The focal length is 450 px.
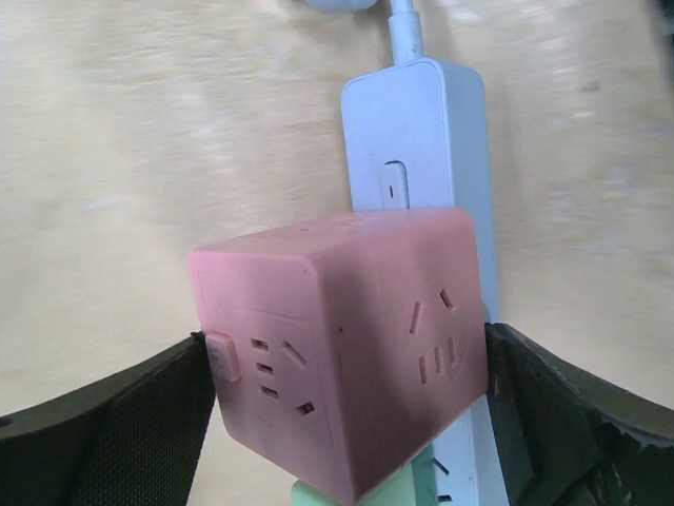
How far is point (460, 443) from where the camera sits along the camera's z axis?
14.5 cm

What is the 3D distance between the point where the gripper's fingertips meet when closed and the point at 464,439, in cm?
4.9

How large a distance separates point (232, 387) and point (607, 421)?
0.09m

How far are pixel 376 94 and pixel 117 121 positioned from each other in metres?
0.12

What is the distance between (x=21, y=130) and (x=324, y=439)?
0.19m

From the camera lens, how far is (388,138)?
13.8 cm

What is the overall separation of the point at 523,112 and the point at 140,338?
189 millimetres

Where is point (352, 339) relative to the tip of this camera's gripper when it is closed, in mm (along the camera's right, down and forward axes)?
(-4, -8, -58)

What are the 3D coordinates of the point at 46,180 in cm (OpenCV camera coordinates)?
(-12.3, -3.1, 20.6)

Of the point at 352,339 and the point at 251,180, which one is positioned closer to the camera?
the point at 352,339

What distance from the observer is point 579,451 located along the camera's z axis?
74 mm

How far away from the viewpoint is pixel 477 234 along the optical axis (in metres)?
0.13

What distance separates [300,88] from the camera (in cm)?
17.6

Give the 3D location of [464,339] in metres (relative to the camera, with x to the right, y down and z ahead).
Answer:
(0.033, 0.023, 0.115)

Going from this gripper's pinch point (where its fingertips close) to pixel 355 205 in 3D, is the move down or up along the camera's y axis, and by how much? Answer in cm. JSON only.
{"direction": "up", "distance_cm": 4.2}

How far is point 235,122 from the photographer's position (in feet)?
0.60

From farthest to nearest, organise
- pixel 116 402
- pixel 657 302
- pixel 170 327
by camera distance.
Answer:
1. pixel 170 327
2. pixel 657 302
3. pixel 116 402

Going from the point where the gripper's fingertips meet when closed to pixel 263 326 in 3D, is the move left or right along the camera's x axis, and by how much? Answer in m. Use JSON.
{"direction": "left", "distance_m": 0.023}

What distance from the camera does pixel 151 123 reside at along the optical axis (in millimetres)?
191

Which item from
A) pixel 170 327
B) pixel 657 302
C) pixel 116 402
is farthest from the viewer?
pixel 170 327

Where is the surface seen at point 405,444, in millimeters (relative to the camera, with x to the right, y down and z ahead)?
(16, 43, 100)

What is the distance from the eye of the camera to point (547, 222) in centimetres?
16.8

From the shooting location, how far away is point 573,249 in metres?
0.17

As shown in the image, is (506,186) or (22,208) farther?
(22,208)

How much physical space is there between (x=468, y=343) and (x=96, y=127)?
6.79 inches

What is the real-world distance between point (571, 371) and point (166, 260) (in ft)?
0.55
